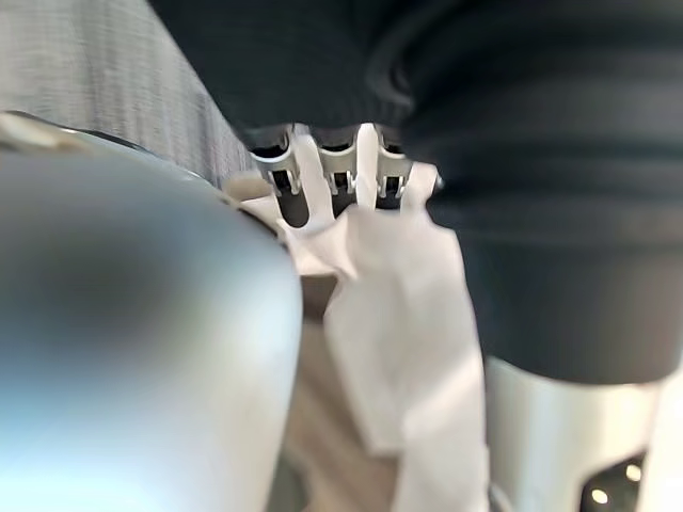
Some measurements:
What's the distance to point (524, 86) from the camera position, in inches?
1.9 inches
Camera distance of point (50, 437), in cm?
8.8 centimeters
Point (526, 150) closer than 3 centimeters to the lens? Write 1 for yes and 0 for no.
0
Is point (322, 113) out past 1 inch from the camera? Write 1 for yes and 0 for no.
1
